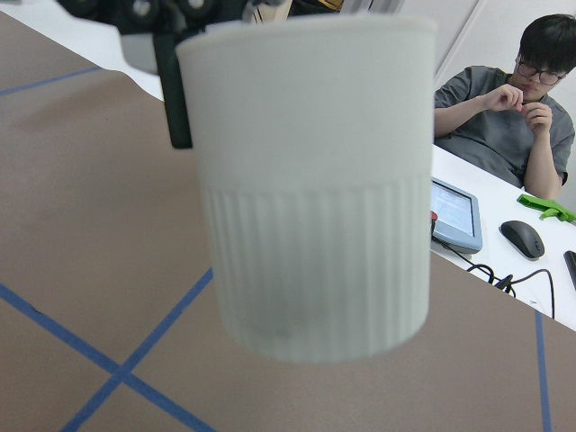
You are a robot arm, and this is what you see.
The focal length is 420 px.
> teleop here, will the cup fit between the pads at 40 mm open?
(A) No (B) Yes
(A) No
